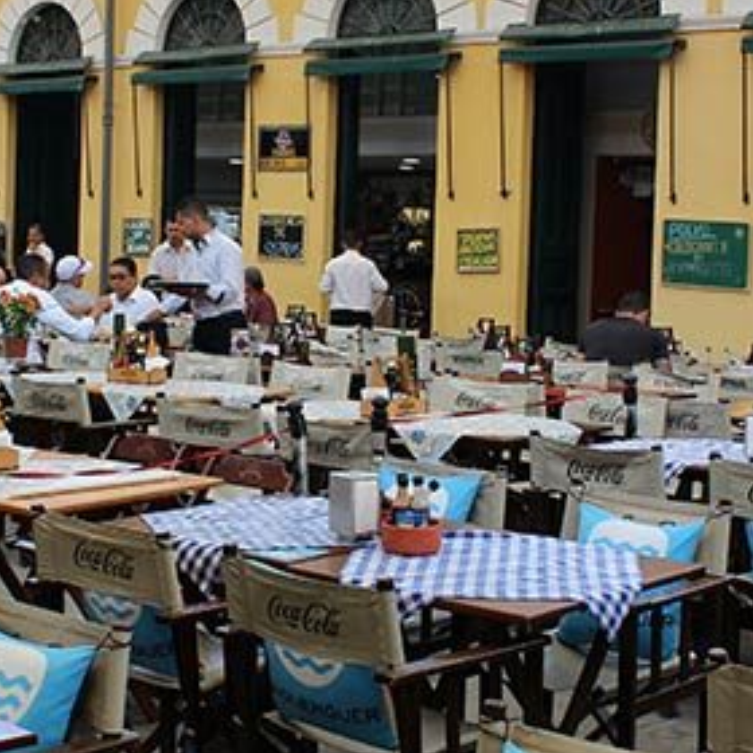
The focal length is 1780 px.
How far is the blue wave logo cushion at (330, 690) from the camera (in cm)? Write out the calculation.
Opposite edges: (264, 644), (396, 749)
Physical size ≈ 40.4 cm
Size in the image = √((396 − 264)² + (749 − 644)²) = 169 px
Distance = focal length × physical size ÷ size in the image = 1780 × 40.4 ÷ 169 = 425.5 cm
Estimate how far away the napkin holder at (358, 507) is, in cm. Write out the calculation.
Opposite edges: (355, 470), (354, 542)
Physical size ≈ 20.9 cm
Size in the image = √((355 − 354)² + (542 − 470)²) = 72 px
Distance = focal length × physical size ÷ size in the image = 1780 × 20.9 ÷ 72 = 516.7 cm
